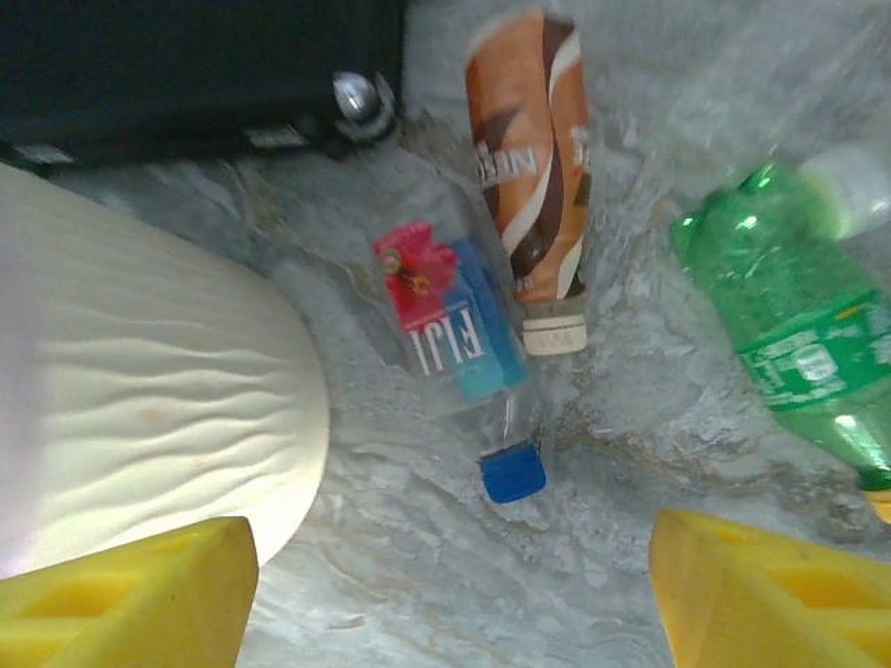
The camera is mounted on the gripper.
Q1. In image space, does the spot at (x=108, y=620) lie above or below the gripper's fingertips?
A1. below

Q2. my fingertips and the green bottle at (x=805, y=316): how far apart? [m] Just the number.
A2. 0.196

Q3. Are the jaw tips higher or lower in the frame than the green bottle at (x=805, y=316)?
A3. lower

